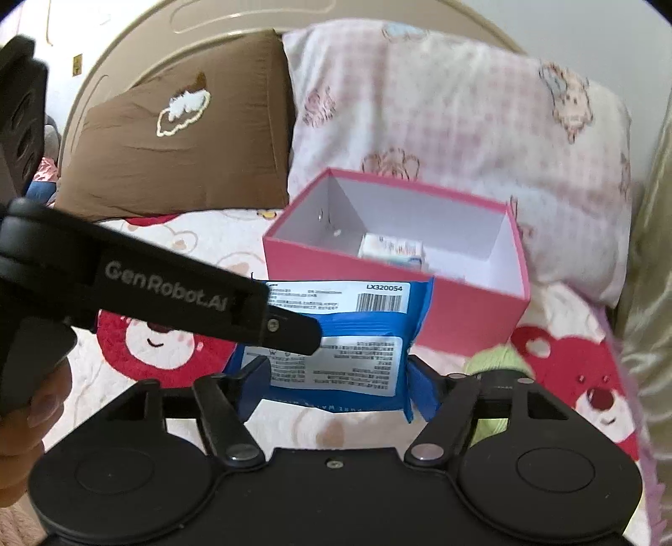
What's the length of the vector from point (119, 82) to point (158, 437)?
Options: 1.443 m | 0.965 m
0.965 m
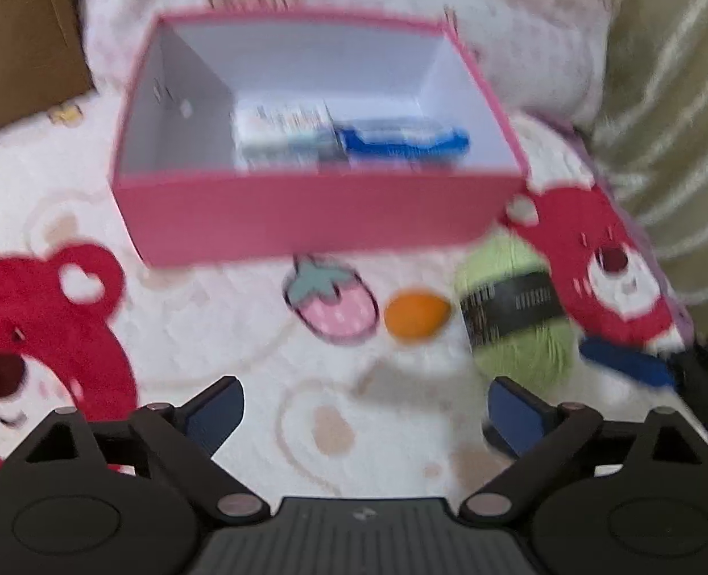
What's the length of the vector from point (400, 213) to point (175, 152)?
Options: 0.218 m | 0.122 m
0.218 m
